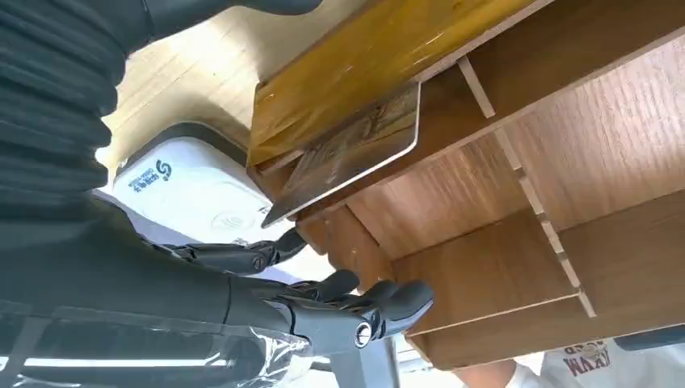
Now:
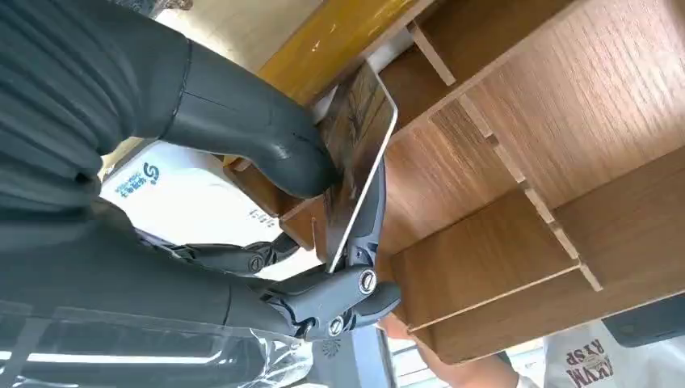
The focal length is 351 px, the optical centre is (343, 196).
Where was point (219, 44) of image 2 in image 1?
[232, 44]
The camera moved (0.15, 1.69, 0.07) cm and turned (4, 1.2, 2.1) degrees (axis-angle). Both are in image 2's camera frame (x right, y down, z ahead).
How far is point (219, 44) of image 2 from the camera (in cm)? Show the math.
Same point in image 1: (232, 44)
Lens distortion: small
Corrected for the turn = (232, 44) rotated by (-4, -1.2, -2.1) degrees = (222, 76)
Disparity in y = 76 - 44 = 32 px
Pixels from centre = 76 - 196 = -120 px
Depth = (focal length * move down - pixels from centre * move ahead) / disparity = (351 * 1.69 - (-120) * 0.07) / 32 = (593.19 - (-8.4)) / 32 = 601.59 / 32 = 18.8 cm
